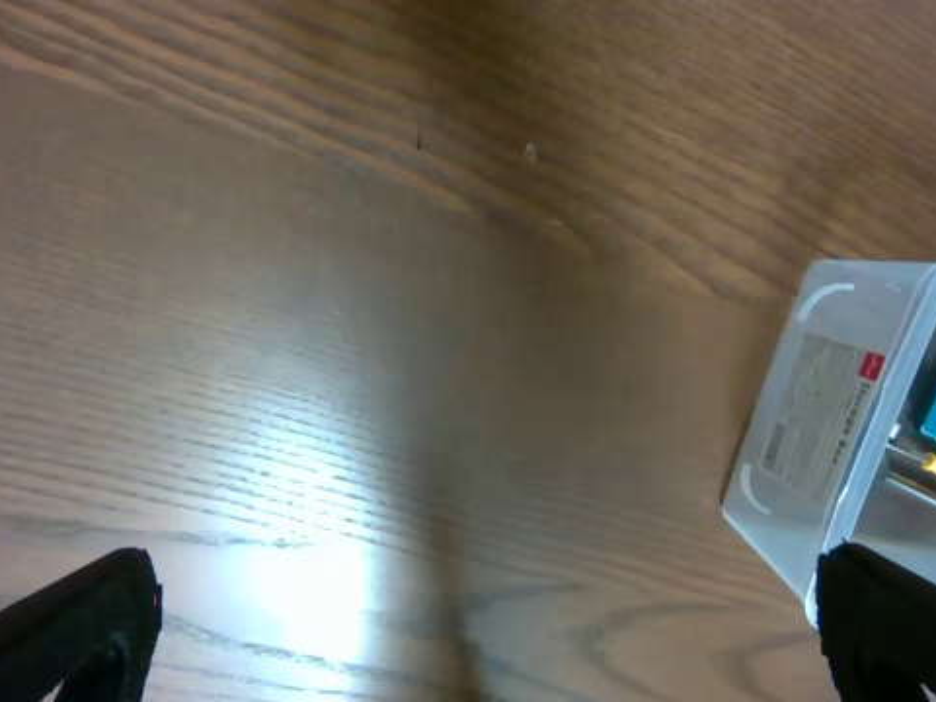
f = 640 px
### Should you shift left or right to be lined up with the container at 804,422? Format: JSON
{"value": "right"}

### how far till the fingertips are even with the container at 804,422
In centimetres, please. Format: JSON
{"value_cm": 21}

